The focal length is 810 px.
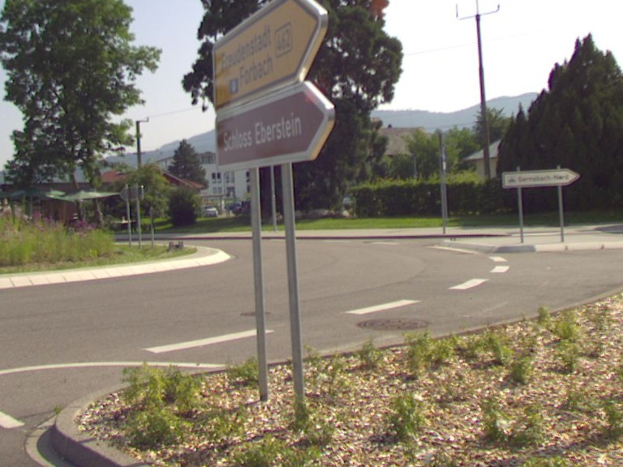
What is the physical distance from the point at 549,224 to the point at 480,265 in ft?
58.3

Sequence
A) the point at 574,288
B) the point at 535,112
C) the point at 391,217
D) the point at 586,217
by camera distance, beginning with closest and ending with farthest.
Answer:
the point at 574,288, the point at 586,217, the point at 535,112, the point at 391,217

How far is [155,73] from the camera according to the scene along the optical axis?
1978 inches

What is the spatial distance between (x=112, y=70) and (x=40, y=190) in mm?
9199

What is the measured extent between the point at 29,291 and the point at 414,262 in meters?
9.32

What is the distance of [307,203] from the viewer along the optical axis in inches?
1994

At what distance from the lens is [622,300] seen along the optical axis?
1015 cm

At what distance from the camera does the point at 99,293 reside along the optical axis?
12.7 metres

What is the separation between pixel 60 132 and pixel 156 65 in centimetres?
820

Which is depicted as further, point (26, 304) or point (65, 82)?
point (65, 82)

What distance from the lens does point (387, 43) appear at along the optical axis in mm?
45442

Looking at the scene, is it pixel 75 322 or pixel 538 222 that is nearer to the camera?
pixel 75 322

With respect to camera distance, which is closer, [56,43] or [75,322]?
[75,322]

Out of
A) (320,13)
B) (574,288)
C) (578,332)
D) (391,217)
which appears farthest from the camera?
(391,217)

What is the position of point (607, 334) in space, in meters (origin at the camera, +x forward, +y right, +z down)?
(7.89, 2.69, 0.89)

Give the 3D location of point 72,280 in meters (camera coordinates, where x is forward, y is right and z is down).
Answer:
(14.37, -4.35, 0.82)

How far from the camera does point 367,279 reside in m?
14.5

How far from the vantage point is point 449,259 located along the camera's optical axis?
67.6ft

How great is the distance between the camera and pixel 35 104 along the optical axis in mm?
47130

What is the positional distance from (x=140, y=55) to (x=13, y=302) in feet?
134

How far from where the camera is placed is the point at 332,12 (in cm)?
410

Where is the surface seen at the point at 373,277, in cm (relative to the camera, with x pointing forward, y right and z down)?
(1491, 108, 76)

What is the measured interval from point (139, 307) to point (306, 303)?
2.28m
